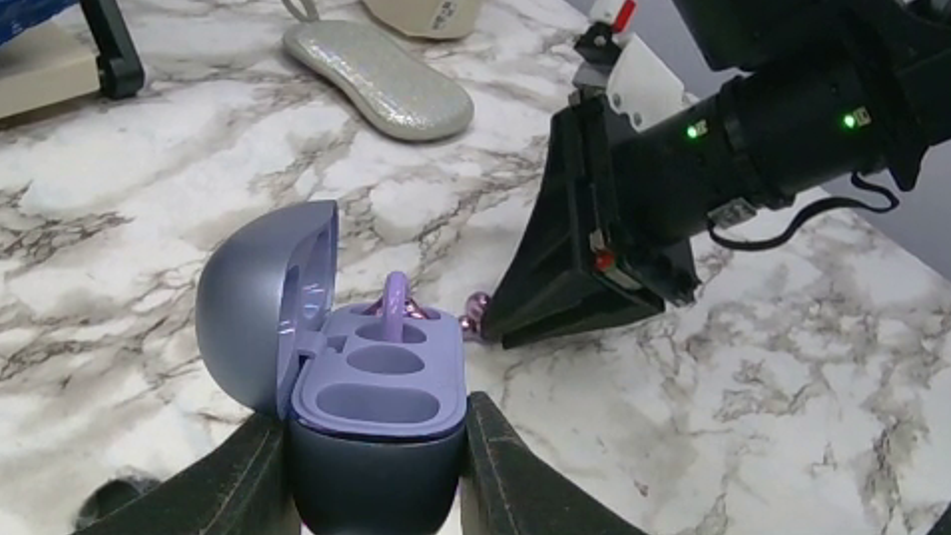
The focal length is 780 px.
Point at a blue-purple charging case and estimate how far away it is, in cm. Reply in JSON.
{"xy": [373, 408], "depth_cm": 12.4}
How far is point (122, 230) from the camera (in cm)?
41.2
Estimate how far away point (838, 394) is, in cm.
48.4
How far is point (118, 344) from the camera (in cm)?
36.1
